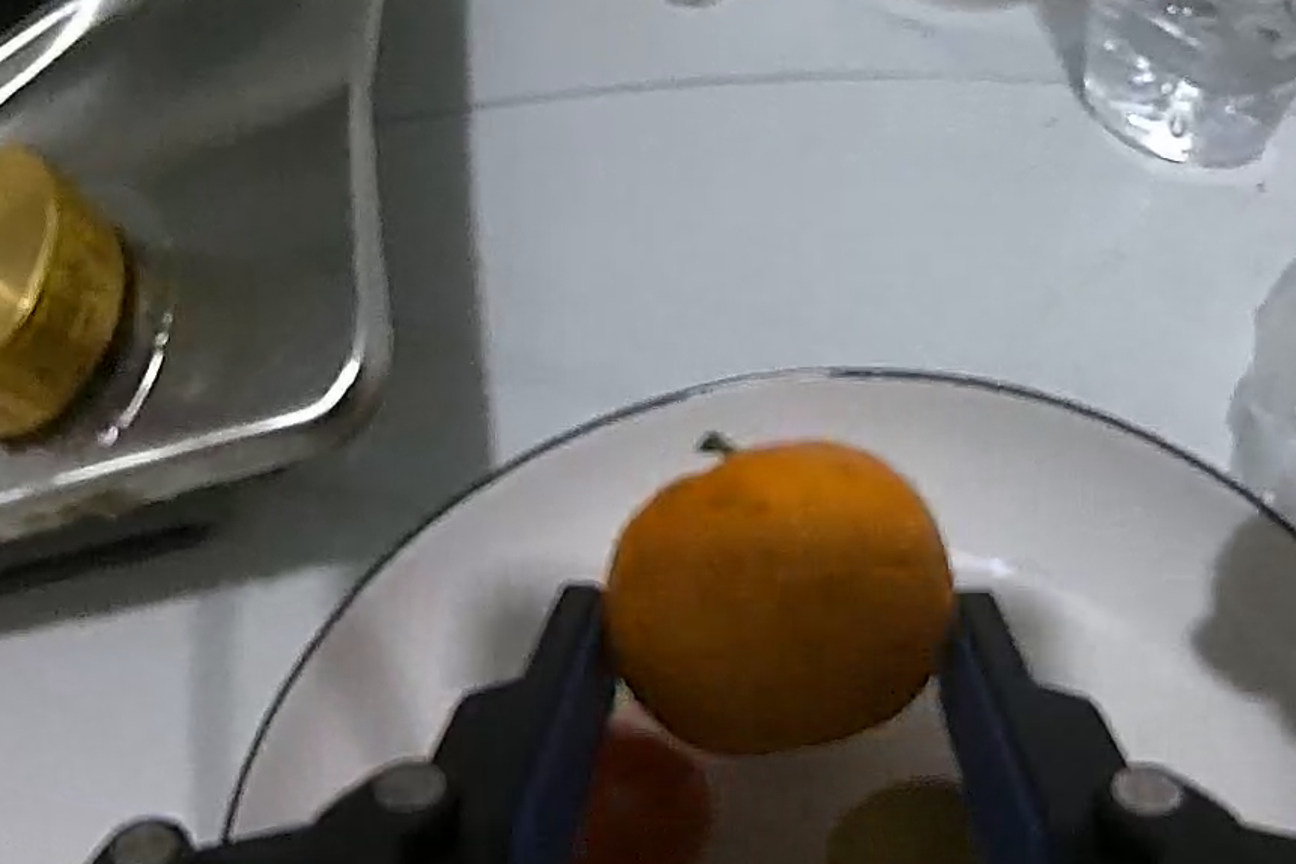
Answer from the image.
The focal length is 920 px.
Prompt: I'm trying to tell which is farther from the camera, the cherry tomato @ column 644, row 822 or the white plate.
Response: white plate

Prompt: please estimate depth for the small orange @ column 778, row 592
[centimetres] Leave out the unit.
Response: 9.9

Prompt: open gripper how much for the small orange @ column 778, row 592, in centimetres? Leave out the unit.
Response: 4.1

